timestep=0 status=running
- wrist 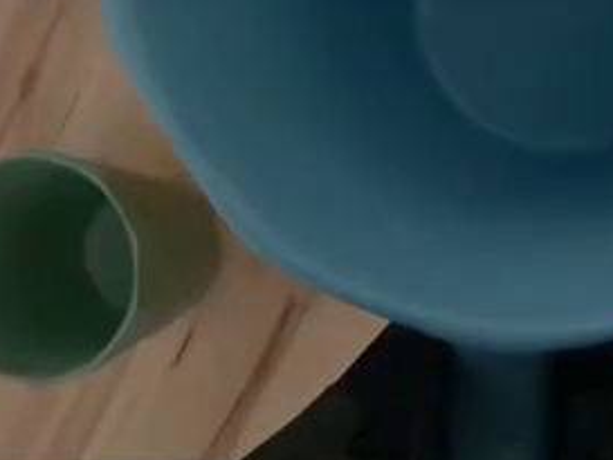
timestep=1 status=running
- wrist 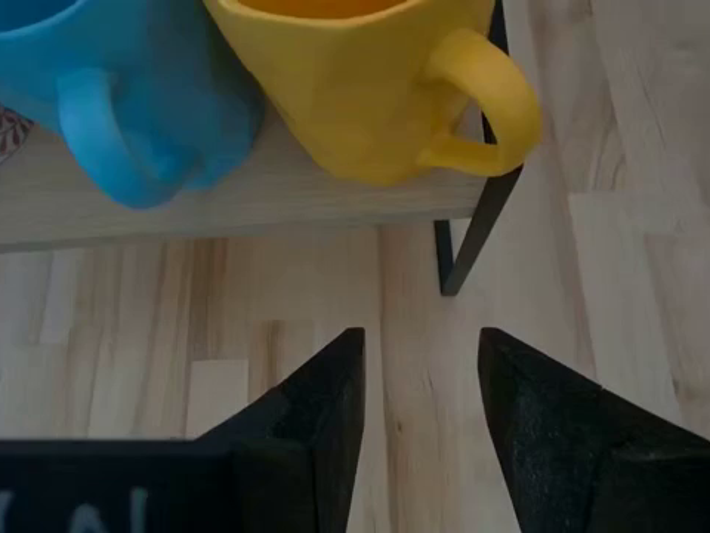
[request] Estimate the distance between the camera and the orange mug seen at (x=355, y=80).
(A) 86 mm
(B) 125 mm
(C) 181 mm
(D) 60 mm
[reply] B
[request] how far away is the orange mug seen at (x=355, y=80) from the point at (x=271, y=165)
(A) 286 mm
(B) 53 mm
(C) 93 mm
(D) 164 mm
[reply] C
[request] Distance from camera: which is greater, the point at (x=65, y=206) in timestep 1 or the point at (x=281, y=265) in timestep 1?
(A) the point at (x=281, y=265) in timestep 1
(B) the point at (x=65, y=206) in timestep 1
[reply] A
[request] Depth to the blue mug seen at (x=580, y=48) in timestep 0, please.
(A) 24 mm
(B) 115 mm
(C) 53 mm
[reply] B
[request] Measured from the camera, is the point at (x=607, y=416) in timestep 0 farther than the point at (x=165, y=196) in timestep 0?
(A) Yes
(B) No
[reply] B
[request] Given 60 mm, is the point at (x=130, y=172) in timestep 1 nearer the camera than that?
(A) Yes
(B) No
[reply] B
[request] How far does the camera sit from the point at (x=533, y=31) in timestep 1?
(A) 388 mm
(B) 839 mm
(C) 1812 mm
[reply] A
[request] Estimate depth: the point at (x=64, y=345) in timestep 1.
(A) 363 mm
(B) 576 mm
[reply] A
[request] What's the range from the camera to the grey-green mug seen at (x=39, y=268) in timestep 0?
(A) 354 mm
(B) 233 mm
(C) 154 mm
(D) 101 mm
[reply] A
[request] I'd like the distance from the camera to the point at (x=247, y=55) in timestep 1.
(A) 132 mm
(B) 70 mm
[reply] A
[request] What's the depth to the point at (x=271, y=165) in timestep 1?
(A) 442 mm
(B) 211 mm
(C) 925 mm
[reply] B
